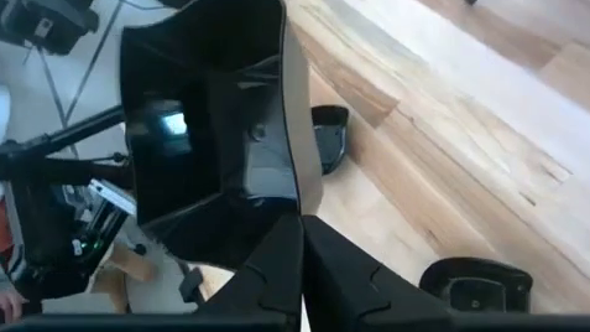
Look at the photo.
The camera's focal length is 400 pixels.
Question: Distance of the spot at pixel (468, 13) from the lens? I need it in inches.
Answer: 16.7 in

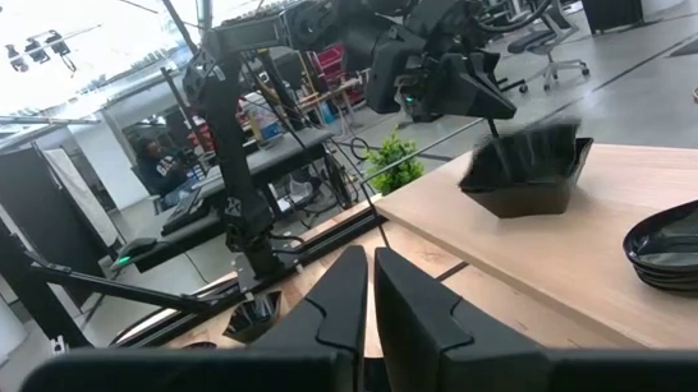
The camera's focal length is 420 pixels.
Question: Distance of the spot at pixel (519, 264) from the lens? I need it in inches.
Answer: 11.5 in

